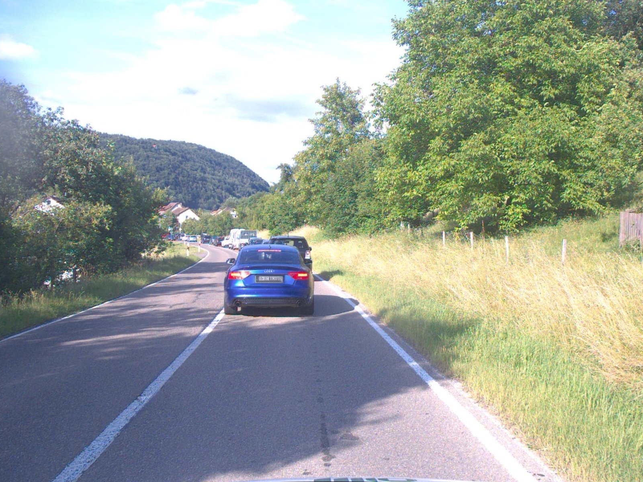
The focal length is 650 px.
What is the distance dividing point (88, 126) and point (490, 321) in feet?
65.8

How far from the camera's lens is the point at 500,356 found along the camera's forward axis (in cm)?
776

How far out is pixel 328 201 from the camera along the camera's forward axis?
52.5 meters

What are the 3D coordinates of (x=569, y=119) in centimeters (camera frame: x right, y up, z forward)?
(881, 413, 2291)

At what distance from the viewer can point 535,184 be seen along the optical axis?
23.4 metres

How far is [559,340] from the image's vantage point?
898 centimetres

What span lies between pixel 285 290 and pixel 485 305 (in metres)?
3.74

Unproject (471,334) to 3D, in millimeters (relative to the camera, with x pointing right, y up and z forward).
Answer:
(2234, -1324, 9641)

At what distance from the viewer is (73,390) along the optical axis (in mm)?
6660

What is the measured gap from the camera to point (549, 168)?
2284 centimetres

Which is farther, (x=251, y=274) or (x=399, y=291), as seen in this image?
(x=399, y=291)

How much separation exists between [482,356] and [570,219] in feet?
59.0

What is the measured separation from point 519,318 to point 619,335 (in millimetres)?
3907

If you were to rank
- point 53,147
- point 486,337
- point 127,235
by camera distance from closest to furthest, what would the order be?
point 486,337, point 53,147, point 127,235

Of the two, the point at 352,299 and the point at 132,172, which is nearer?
the point at 352,299

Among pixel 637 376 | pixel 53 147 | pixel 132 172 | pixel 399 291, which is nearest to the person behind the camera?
pixel 637 376

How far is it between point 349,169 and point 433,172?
2640 centimetres

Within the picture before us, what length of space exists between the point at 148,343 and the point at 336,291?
1036cm

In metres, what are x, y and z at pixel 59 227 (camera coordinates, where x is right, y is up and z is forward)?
(-8.44, 0.40, 21.03)

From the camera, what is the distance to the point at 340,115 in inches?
2278

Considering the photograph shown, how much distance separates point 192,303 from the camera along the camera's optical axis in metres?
15.6

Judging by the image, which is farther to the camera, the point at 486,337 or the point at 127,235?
the point at 127,235

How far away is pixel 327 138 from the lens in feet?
197
